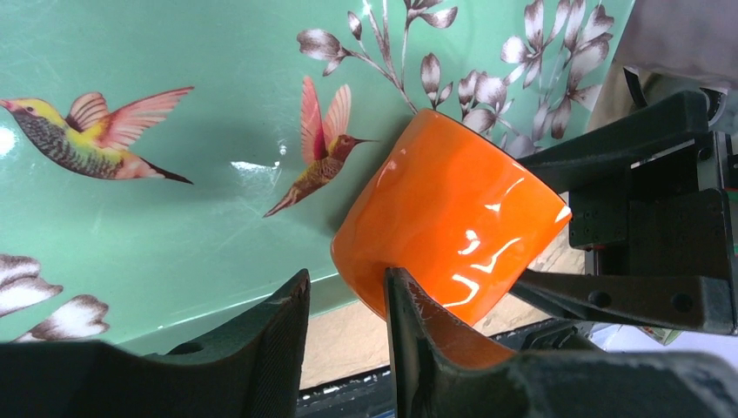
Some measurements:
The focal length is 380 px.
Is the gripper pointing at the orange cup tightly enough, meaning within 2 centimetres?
nope
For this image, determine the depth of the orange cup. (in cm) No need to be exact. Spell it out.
fifteen centimetres
